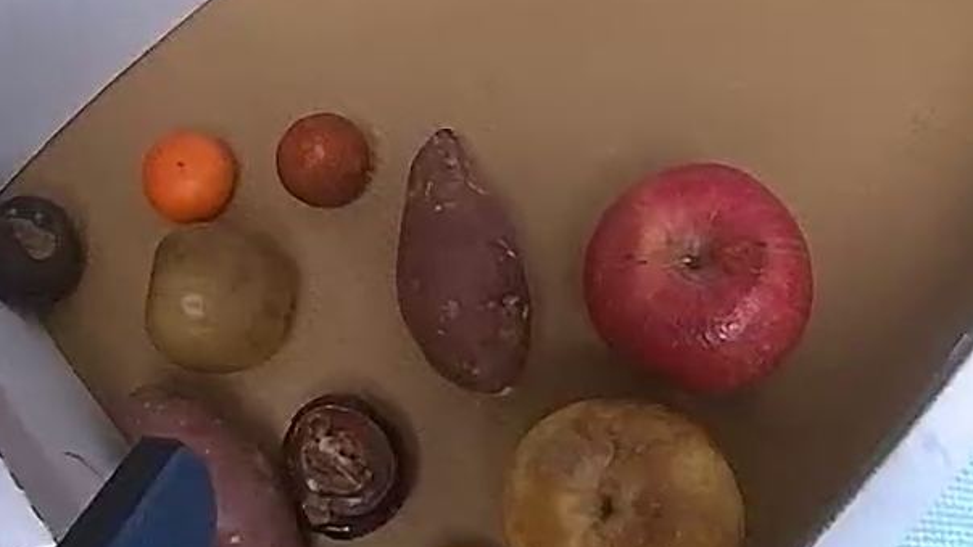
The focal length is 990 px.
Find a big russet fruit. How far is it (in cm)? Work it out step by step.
Pixel: (622, 509)
Edge pixels: (501, 515), (746, 515)
Span in pixels = 746 - 501 = 245 px
Physical span ~ 6.3 cm
Distance from the camera = focal length * physical span / span in pixels = 990 * 6.3 / 245 = 25.5 cm
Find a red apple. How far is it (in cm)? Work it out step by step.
Pixel: (698, 275)
Edge pixels: (618, 195), (784, 360)
Span in pixels = sqrt((784 - 618)**2 + (360 - 195)**2) = 234 px
Physical span ~ 6.4 cm
Distance from the camera = focal length * physical span / span in pixels = 990 * 6.4 / 234 = 27.1 cm
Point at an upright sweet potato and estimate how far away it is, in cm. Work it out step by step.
Pixel: (464, 264)
Edge pixels: (394, 277), (522, 251)
Span in pixels = sqrt((522 - 394)**2 + (277 - 251)**2) = 131 px
Physical span ~ 3.8 cm
Distance from the camera = focal length * physical span / span in pixels = 990 * 3.8 / 131 = 28.7 cm
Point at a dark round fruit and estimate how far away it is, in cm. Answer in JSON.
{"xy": [26, 248], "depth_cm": 29.4}
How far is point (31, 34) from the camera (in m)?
0.296
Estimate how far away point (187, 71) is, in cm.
35.0
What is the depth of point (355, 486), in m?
0.268
